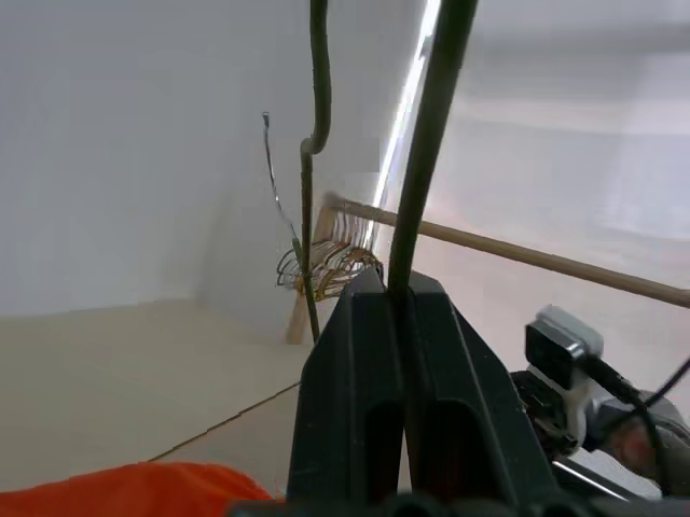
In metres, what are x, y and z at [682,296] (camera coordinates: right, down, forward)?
(0.536, 0.059, 0.665)

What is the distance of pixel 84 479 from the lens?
0.319 metres

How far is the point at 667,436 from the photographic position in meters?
0.327

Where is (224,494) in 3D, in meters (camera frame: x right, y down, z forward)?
(-0.098, 0.193, 0.344)

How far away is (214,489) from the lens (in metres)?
0.342

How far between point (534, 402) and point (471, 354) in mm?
329

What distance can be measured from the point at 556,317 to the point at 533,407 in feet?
0.264

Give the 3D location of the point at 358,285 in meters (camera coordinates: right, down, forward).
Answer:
(0.002, 0.005, 0.079)

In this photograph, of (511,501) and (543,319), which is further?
(543,319)

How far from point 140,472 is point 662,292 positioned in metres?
0.769

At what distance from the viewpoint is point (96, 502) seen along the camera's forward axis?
0.303m

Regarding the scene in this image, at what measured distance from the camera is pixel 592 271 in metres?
0.735

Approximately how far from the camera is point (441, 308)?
7.2cm

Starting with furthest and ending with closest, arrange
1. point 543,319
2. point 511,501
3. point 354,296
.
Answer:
point 543,319 → point 354,296 → point 511,501

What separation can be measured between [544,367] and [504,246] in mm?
491

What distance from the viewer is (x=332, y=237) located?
90.3cm

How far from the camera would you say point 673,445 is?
0.325 meters

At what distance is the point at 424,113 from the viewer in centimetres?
6.1

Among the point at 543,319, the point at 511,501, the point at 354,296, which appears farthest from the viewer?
the point at 543,319

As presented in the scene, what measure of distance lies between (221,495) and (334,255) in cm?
55.9

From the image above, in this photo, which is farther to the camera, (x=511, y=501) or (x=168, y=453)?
(x=168, y=453)

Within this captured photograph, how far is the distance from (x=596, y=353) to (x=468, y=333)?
0.303 meters
